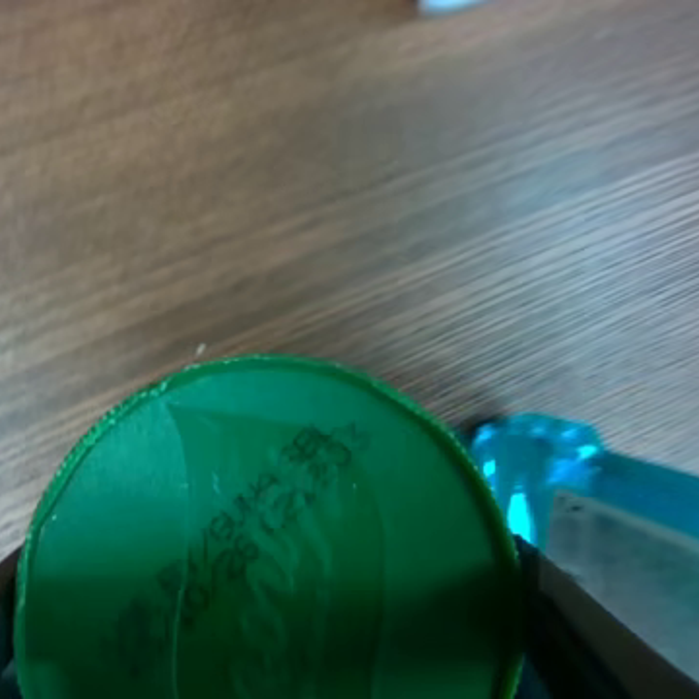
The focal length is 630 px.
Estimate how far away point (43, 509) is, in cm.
7.5
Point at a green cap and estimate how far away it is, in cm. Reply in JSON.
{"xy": [270, 552], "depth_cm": 7.5}
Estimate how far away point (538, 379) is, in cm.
20.4
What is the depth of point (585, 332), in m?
0.207
